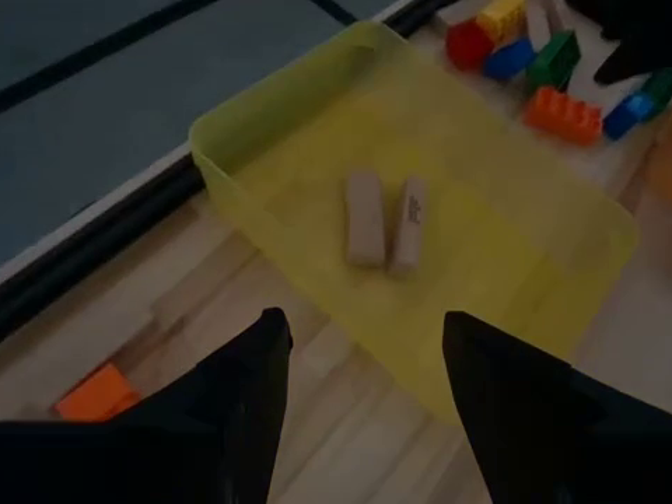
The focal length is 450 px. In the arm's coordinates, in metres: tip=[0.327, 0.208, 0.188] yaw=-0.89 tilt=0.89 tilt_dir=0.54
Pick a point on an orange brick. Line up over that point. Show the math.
Orange brick: pixel (563, 116)
Spot straight below the gripper: (295, 445)
Error right in the image ≈ 0.228 m
Error up in the image ≈ 0.277 m
Image right, in the arm's axes = (cos(yaw), sin(yaw)) = (cos(-0.89), sin(-0.89)) = (0.629, -0.777)
Image up, in the arm's axes = (-sin(yaw), cos(yaw)) = (0.777, 0.629)
Move = error right × image right + error up × image up = 0.228 × (0.629, -0.777) + 0.277 × (0.777, 0.629) = (0.359, -0.003) m
Goal = tip + move = (0.327, 0.208) + (0.359, -0.003) = (0.686, 0.205) m
Distance to move = √(0.359² + (-0.003)²) = 0.359 m
Lined up before the move (within 0.02 m)? 0.359 ≥ 0.02, so no
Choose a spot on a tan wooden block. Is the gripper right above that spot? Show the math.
Tan wooden block: pixel (364, 184)
Spot straight below the gripper: (295, 445)
Error right in the image ≈ 0.041 m
Error up in the image ≈ 0.179 m
Image right, in the arm's axes = (cos(yaw), sin(yaw)) = (cos(-0.89), sin(-0.89)) = (0.629, -0.777)
Image up, in the arm's axes = (-sin(yaw), cos(yaw)) = (0.777, 0.629)
Move = error right × image right + error up × image up = 0.041 × (0.629, -0.777) + 0.179 × (0.777, 0.629) = (0.165, 0.081) m
Goal = tip + move = (0.327, 0.208) + (0.165, 0.081) = (0.492, 0.289) m
Distance to move = √(0.165² + 0.081²) = 0.184 m
Lined up (within 0.02 m)? 0.184 ≥ 0.02, so no
